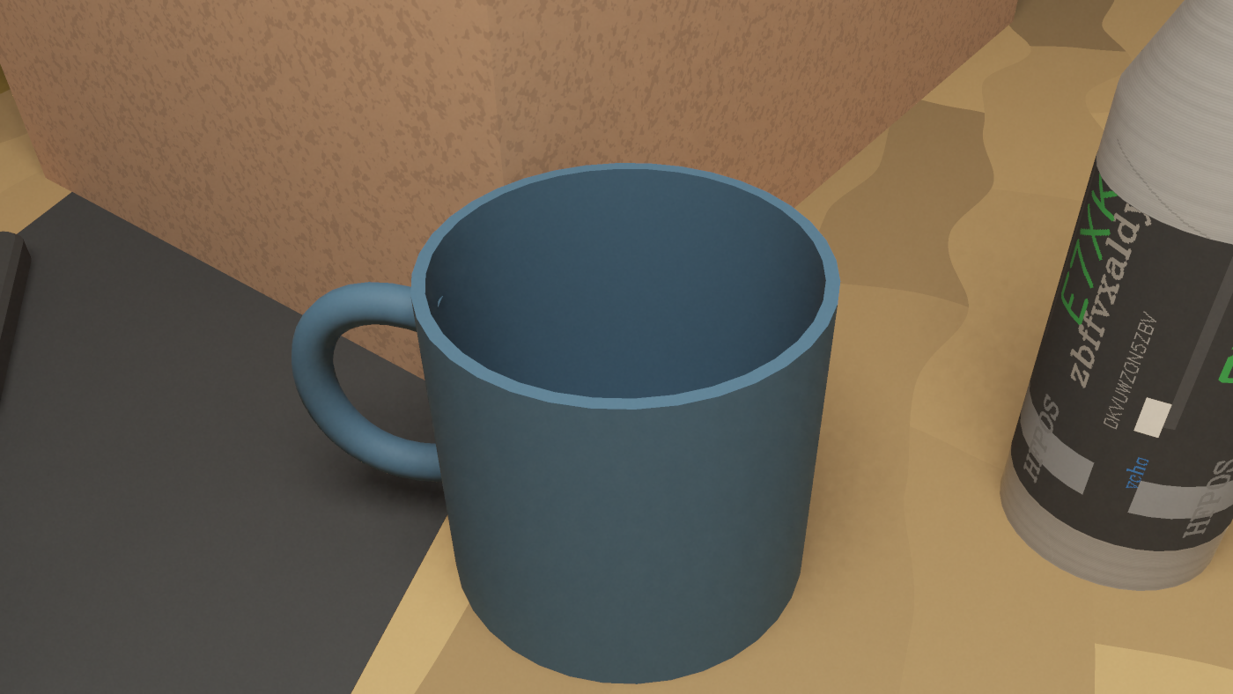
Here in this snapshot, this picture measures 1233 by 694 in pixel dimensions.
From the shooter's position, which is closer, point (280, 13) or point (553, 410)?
point (553, 410)

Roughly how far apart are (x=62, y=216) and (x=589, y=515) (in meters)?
0.302

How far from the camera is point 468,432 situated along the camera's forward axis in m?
0.217

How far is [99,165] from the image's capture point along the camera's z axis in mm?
400

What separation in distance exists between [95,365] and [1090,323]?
29.2 centimetres

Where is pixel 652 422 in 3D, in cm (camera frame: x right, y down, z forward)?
(0.7, 1.4, 19.7)

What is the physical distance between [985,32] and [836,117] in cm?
15.6

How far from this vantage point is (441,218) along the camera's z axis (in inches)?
11.22

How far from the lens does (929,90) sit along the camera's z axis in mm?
485

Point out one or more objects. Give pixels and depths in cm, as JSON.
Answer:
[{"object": "mug", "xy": [609, 484], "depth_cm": 20.8}]

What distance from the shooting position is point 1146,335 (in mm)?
226

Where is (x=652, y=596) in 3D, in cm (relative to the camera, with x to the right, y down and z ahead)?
(0.8, 5.3, 22.9)

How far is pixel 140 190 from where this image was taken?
0.390 m

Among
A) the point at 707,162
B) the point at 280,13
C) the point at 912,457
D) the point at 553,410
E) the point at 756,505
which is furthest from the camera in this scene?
the point at 707,162

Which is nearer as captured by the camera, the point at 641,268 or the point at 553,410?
the point at 553,410

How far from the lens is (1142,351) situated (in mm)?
228

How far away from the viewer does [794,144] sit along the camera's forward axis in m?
0.390

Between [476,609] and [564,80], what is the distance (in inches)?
5.20
